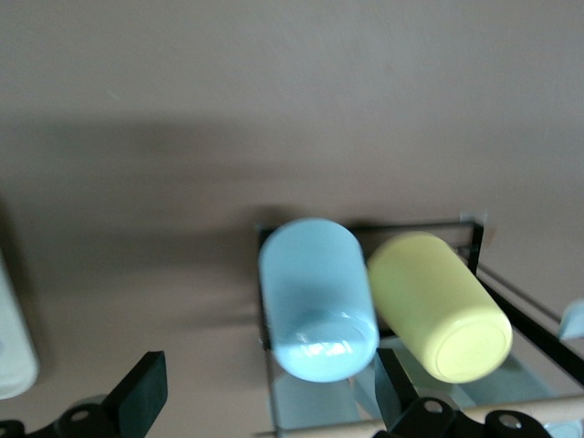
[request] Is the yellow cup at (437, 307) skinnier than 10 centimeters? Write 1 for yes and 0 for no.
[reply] 1
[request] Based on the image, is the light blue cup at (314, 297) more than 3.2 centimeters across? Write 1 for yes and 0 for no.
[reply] 1
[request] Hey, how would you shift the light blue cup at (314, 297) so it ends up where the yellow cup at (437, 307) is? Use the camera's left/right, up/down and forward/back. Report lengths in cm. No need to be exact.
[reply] right: 8 centimeters, down: 1 centimeter, forward: 1 centimeter
